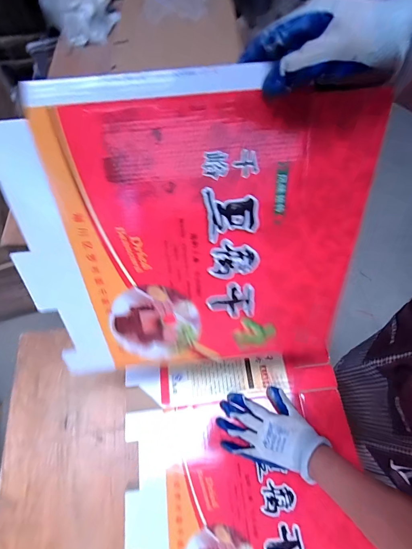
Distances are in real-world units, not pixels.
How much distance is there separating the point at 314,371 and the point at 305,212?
376 mm

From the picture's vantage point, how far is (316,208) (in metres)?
0.351

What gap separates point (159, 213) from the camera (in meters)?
0.341

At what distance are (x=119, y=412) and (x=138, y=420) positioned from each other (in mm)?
42

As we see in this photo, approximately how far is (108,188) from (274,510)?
1.823 ft

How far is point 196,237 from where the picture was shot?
14.14 inches

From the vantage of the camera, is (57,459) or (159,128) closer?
(159,128)

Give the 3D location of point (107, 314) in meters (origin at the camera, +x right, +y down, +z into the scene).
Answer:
(-0.138, 0.058, 0.410)

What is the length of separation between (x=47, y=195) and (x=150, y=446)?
45.7 centimetres

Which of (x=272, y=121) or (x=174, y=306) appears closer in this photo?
(x=272, y=121)

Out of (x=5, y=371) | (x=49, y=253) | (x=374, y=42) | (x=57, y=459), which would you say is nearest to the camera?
(x=374, y=42)

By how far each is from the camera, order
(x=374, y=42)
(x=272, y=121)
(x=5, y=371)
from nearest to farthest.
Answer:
1. (x=374, y=42)
2. (x=272, y=121)
3. (x=5, y=371)

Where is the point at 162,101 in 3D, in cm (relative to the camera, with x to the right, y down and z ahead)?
(-4.0, -15.4, 29.0)

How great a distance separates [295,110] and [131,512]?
0.623 m

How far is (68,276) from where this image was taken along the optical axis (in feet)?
1.222

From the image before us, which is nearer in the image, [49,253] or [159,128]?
[159,128]

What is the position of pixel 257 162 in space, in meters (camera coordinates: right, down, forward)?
(0.052, -0.111, 0.323)

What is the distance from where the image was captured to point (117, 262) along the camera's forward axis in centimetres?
37.0

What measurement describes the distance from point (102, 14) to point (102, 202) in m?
1.263

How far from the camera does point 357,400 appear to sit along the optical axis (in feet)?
2.253

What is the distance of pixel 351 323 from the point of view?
1.526 m

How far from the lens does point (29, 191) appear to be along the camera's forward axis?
1.052ft

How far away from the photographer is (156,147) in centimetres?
30.8
